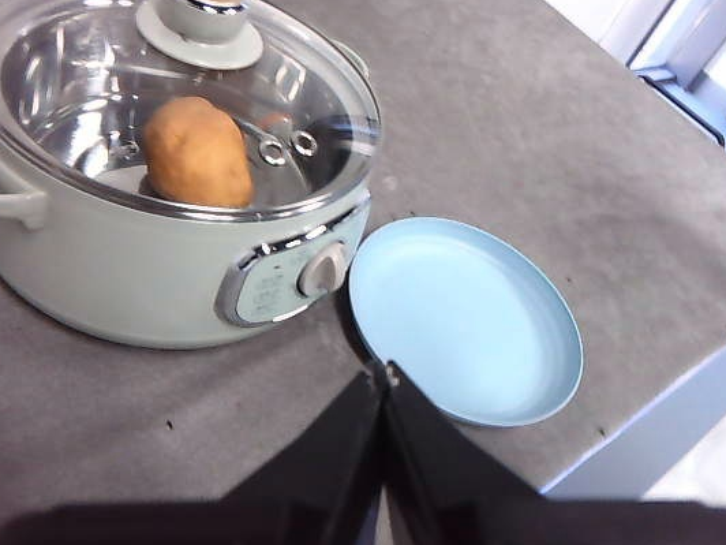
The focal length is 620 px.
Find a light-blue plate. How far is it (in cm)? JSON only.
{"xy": [451, 303], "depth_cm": 50.3}
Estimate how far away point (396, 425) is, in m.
0.10
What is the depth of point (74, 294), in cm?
34.0
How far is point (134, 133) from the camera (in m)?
0.45
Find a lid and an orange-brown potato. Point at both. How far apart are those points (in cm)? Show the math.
Lid: pixel (66, 78), depth: about 40.0 cm
Orange-brown potato: pixel (194, 142), depth: about 37.9 cm
Offset in the image plane: about 9.9 cm
Depth offset = 40.0 - 37.9 = 2.1 cm
Straight-line distance = sqrt(offset in the image plane^2 + depth offset^2) = sqrt(9.9^2 + 2.1^2) = 10.1 cm
